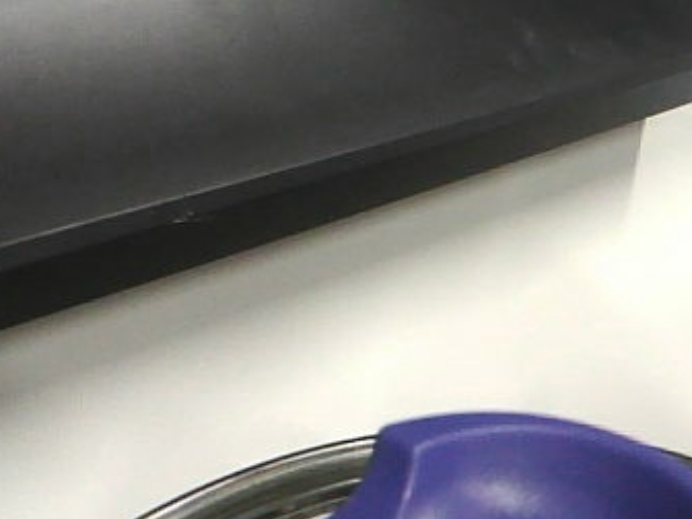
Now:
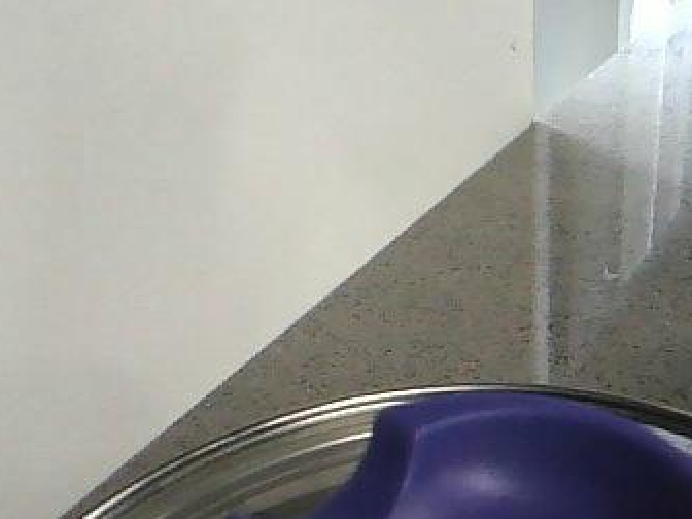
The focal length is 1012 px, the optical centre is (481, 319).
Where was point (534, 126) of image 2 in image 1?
out of view
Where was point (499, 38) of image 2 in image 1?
out of view
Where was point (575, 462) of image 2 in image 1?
moved
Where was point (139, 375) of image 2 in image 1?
out of view
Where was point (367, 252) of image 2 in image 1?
out of view
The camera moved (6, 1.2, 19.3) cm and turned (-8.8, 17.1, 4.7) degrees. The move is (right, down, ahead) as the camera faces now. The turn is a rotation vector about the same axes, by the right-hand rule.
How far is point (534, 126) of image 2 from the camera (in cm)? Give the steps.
In image 1: out of view, so can't triangulate
Depth ≈ 73.2 cm
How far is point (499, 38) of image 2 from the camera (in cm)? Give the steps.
In image 1: out of view, so can't triangulate
Depth ≈ 66.9 cm
